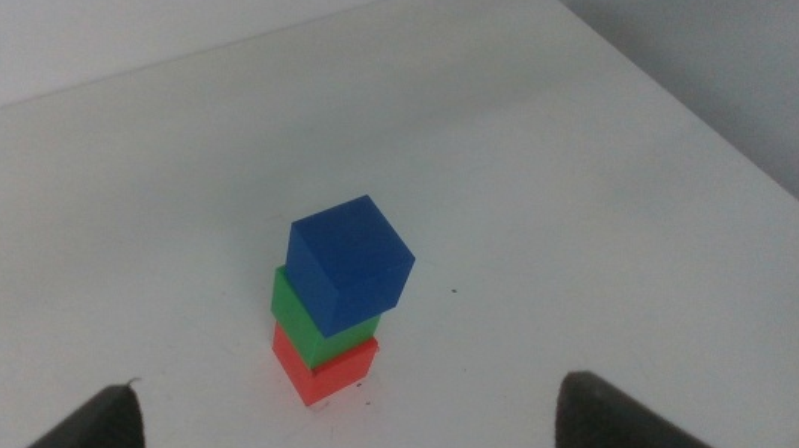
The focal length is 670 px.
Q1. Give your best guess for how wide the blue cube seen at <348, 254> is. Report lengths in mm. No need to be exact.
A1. about 66 millimetres

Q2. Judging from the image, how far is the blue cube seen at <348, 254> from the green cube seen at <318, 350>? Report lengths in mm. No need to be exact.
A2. about 74 millimetres

